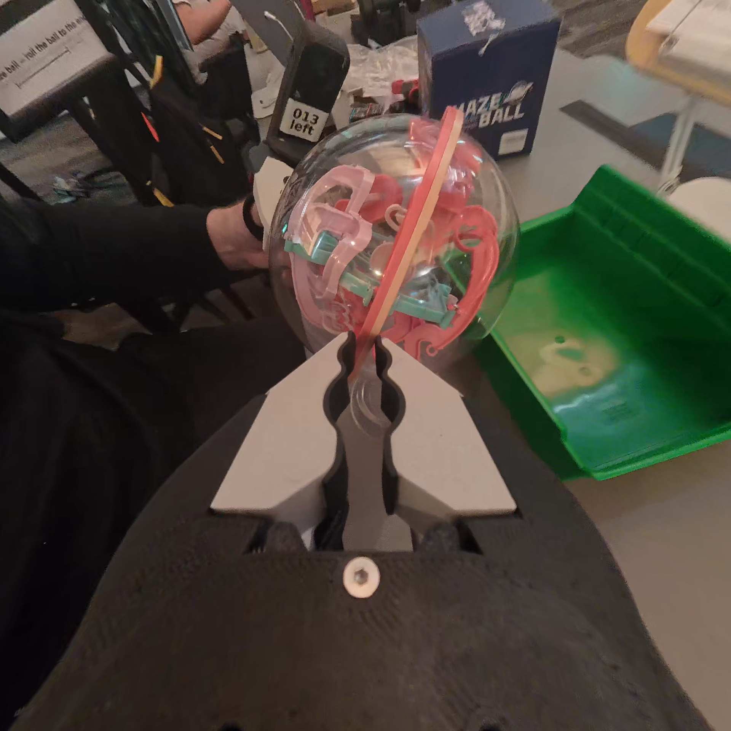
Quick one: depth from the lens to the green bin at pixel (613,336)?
The distance between the lens and the green bin at pixel (613,336) is 343 millimeters.
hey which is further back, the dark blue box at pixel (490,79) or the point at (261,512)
Ranking the dark blue box at pixel (490,79) and the point at (261,512) by depth, the farther comes out as the dark blue box at pixel (490,79).
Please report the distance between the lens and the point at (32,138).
The z-distance from the camera to the point at (32,138) is 3383 millimeters.
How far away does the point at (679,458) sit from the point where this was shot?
The picture puts the point at (679,458) at a depth of 277 millimeters.
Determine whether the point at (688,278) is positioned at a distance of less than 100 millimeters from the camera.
no
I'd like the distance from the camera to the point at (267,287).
Relative to the camera, the point at (267,287) sits at a depth of 1519 millimeters.
